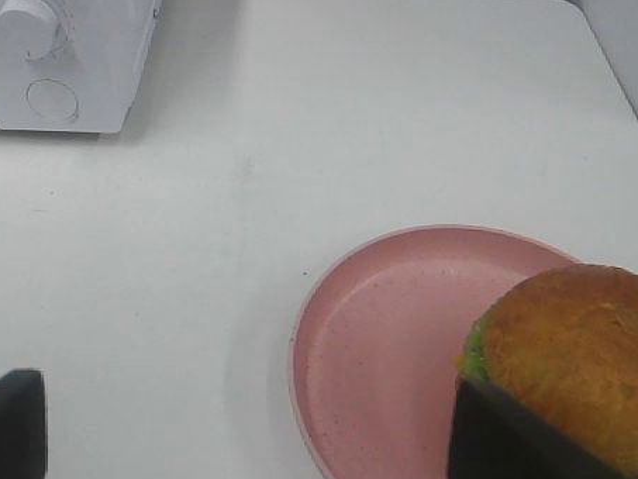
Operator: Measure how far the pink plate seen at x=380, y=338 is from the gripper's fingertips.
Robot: 11.9 inches
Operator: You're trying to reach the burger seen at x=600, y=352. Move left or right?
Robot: right
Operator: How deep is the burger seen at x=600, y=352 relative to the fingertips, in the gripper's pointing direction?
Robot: 5.7 inches
